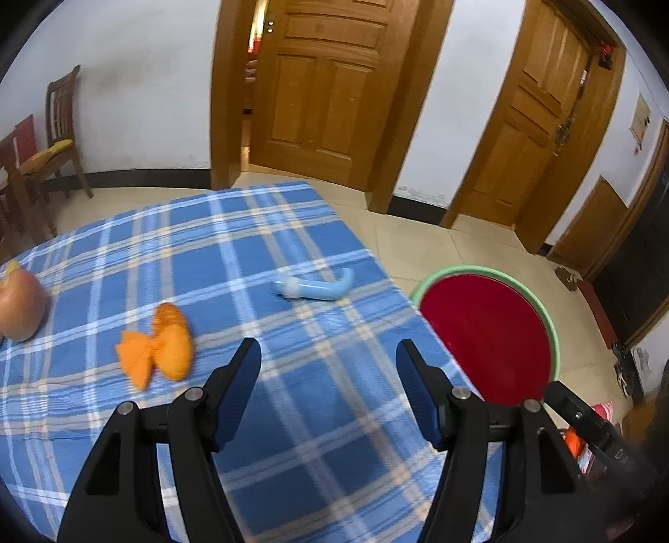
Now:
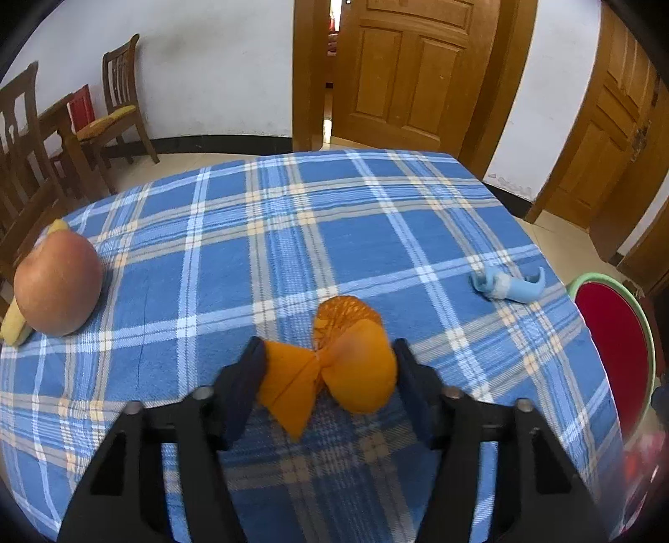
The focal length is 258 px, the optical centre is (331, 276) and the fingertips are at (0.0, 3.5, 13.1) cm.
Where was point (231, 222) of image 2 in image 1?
[121, 259]
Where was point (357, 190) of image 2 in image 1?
[205, 227]
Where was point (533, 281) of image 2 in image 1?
[335, 281]
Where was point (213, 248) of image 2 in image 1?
[109, 278]
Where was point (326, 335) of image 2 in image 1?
[158, 329]
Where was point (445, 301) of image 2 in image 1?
[246, 303]
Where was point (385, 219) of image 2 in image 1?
[217, 248]
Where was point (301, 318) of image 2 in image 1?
[151, 318]
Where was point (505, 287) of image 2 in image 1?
[293, 289]
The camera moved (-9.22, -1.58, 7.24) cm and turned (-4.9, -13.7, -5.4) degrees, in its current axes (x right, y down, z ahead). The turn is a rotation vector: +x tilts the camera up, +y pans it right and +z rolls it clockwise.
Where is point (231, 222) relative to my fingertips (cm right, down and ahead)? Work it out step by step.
Same point in image 1: (121, 259)
Lens distortion: too large to triangulate
Estimated depth: about 17.7 cm
Right of the camera: about -7.3 cm
Down from the camera: about -4.0 cm
Offset = (right, down, depth) - fingertips = (-7.3, -4.0, 17.7) - (0.0, 3.5, 13.1) = (-7.3, -7.5, 4.6) cm
Would the fingertips close on that exact spot? no
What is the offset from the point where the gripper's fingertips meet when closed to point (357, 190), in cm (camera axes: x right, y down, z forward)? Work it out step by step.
Same point in image 1: (205, 227)
Lens distortion: too large to triangulate
Estimated depth: about 20.9 cm
Right of the camera: about 2.2 cm
Down from the camera: about -7.3 cm
Offset = (right, down, depth) - fingertips = (2.2, -7.3, 20.9) - (0.0, 3.5, 13.1) = (2.2, -10.8, 7.8) cm
Would the fingertips close on that exact spot? no
